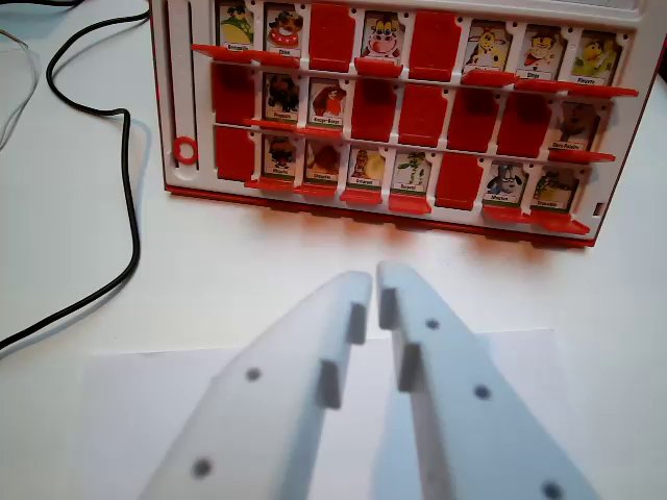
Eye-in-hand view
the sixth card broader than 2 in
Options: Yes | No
No
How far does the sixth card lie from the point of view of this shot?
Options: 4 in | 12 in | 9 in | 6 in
9 in
